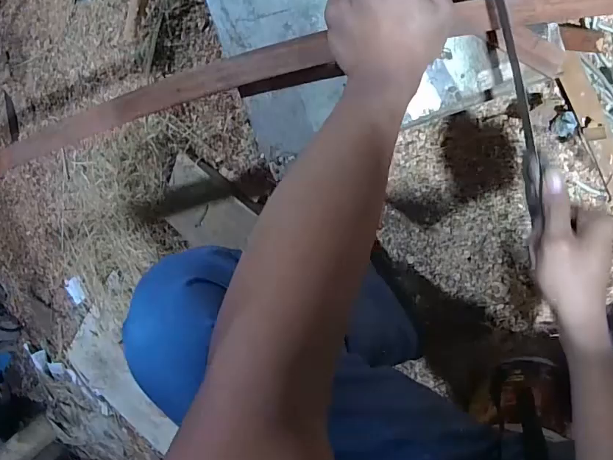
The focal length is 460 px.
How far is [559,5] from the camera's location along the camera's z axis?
12.32 inches

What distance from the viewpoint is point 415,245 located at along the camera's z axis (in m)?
0.66

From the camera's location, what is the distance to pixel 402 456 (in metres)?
0.37

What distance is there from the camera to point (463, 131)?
0.56m

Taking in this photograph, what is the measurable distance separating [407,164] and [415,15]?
30.8cm

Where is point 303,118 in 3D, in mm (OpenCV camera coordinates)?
(-5, -104, 427)

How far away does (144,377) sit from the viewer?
0.976ft

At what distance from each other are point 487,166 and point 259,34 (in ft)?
1.13

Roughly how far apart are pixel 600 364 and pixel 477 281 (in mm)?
324

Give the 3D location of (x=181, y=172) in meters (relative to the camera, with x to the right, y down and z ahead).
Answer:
(-0.208, -0.085, 0.719)

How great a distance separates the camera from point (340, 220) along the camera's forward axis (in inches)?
9.96

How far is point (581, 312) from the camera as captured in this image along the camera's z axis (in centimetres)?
30.4

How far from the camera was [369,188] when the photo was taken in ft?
0.93

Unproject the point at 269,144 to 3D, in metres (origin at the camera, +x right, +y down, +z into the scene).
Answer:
(-0.038, -0.082, 0.444)

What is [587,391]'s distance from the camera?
304mm
